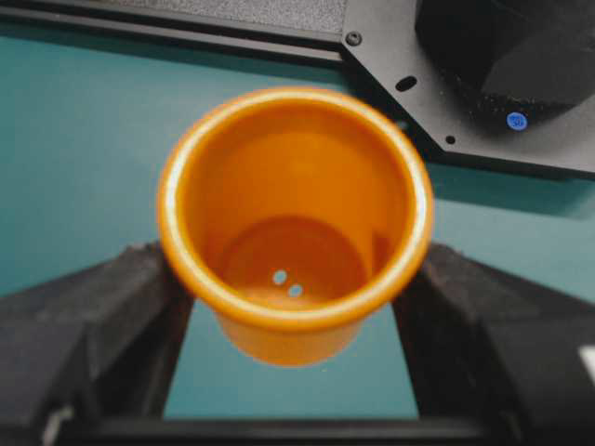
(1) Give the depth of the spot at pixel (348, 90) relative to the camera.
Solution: ~325 mm
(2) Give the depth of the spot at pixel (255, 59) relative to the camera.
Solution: ~332 mm
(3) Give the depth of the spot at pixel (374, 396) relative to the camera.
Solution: ~270 mm
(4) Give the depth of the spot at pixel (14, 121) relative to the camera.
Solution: ~320 mm
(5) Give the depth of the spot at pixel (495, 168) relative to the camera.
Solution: ~309 mm
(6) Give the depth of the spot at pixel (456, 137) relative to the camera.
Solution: ~297 mm
